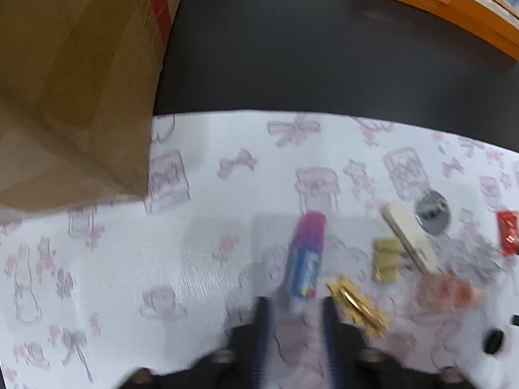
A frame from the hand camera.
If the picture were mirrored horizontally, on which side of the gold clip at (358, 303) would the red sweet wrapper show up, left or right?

Left

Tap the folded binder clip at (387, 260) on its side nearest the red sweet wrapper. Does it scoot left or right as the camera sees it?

Left

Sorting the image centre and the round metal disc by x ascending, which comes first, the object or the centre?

The centre

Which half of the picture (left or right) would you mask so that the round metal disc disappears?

Right

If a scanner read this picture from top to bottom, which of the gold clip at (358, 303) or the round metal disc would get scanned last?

The gold clip

